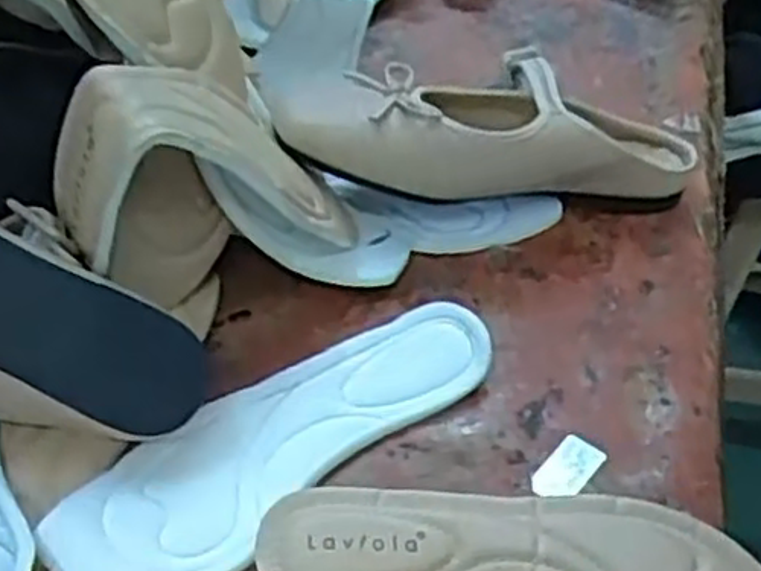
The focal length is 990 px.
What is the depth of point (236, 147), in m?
0.435
